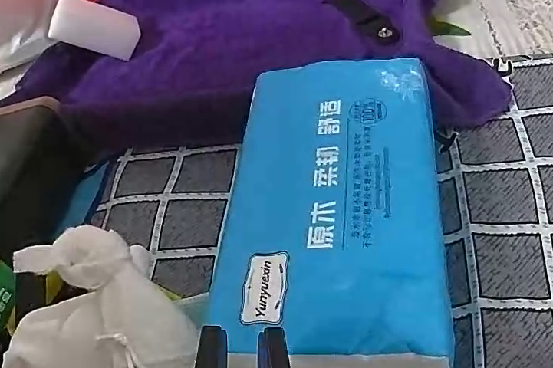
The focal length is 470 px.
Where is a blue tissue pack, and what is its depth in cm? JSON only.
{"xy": [331, 250], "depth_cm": 16.4}
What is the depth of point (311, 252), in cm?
16.6
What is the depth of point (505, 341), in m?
0.17
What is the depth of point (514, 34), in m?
0.29
